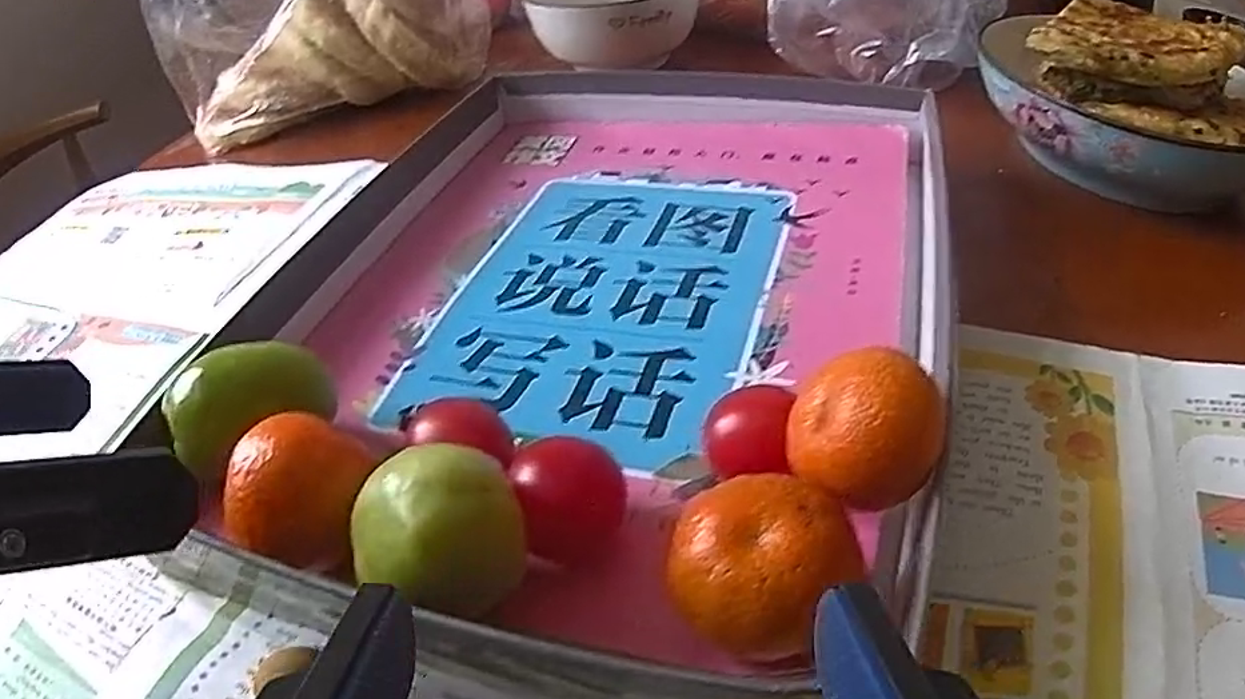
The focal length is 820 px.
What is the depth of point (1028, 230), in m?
0.32
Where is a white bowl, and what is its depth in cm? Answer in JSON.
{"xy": [603, 15], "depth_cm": 44.8}
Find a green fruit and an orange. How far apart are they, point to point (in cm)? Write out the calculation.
Green fruit: pixel (433, 526), depth ≈ 16.6 cm
Orange: pixel (759, 550), depth ≈ 16.2 cm
Gap in the image plane ≈ 6.7 cm
Depth gap = 16.6 − 16.2 = 0.4 cm
Distance = √(gap in the image plane² + depth gap²) = √(6.7² + 0.4²) = 6.7 cm
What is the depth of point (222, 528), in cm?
22.4
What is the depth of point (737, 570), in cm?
16.2
